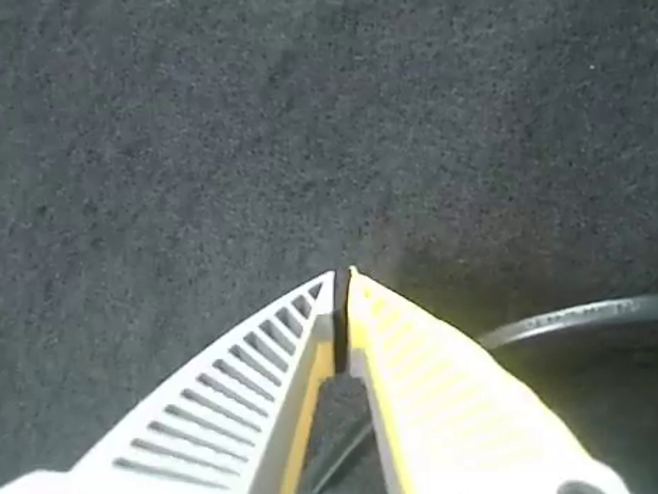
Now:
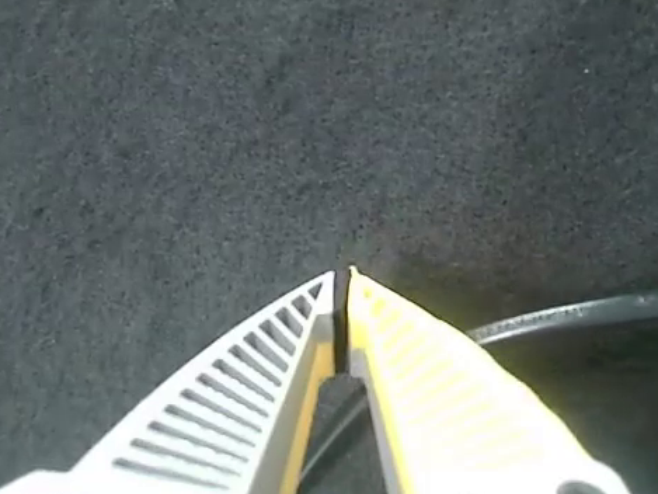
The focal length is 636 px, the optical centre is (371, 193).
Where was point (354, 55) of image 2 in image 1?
[358, 51]
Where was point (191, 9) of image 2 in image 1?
[194, 6]
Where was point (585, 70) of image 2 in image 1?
[591, 66]
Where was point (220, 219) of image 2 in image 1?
[225, 217]
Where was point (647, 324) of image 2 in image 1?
[654, 320]
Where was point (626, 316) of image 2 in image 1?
[632, 312]
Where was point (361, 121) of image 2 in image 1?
[365, 118]
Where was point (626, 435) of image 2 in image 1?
[633, 431]
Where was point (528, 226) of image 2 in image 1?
[533, 222]
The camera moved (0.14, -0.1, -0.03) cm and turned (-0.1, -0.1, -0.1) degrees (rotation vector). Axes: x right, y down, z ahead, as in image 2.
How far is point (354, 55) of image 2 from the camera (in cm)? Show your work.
Match in image 1: (358, 51)
Lens distortion: small
Without the rotation = (358, 51) rotated by (0.1, 0.1, 0.1) degrees = (359, 50)
Disparity in x = 359 - 354 = 5 px, too small to triangulate
Depth by eye ≈ 13.8 cm
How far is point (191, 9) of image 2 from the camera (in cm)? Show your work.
Match in image 1: (194, 6)
Lens distortion: small
Without the rotation = (194, 6) rotated by (0.1, 0.1, 0.1) degrees = (195, 5)
Disparity in x = 195 - 191 = 4 px, too small to triangulate
Depth by eye ≈ 15.0 cm
